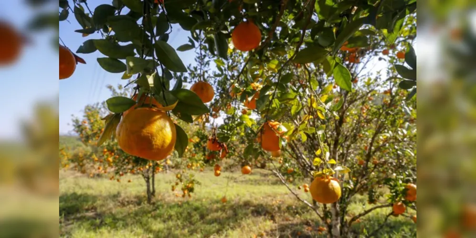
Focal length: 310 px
the large orange in foreground seen at (x=146, y=133) width (real):
8.5 cm
the tree trunk seen at (x=153, y=180)–the large orange in foreground seen at (x=146, y=133) distance:
398.1 cm
farther one between the tree trunk seen at (x=153, y=180) and the large orange in foreground seen at (x=146, y=133):
the tree trunk
